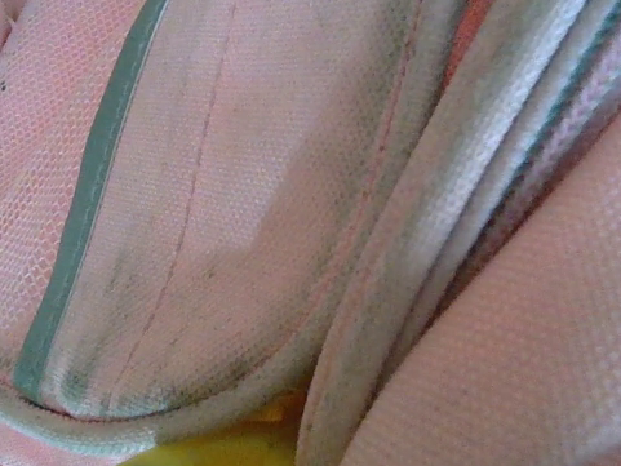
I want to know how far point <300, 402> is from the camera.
Its depth is about 7.9 centimetres.
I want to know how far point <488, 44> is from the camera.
Its depth is about 6.4 centimetres.
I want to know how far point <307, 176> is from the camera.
Its depth is about 8.1 centimetres.
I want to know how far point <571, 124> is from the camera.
Its depth is about 6.2 centimetres.
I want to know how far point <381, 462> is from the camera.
Its depth is about 6.1 centimetres.
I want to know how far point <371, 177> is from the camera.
Its depth is about 7.7 centimetres.
